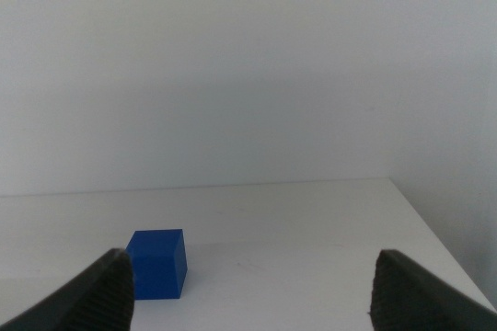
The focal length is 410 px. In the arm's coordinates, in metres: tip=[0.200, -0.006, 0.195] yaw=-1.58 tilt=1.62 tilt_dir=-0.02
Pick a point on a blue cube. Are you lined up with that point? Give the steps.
Blue cube: pixel (158, 263)
Going straight down, the gripper lands: below the image
Offset right in the image ≈ -0.086 m
Offset up in the image ≈ 0.245 m
Image right, in the arm's axes = (cos(yaw), sin(yaw)) = (cos(-1.58), sin(-1.58)) = (-0.009, -1.000)
Image up, in the arm's axes = (-sin(yaw), cos(yaw)) = (1.000, -0.009)
Move = offset right · image right + offset up · image up = -0.086 · (-0.009, -1.000) + 0.245 · (1.000, -0.009) = (0.246, 0.084) m
Goal = tip + move = (0.200, -0.006) + (0.246, 0.084) = (0.446, 0.078) m
Distance to move = √(0.246² + 0.084²) = 0.260 m
Lined up (within 0.02 m)? 0.260 ≥ 0.02, so no
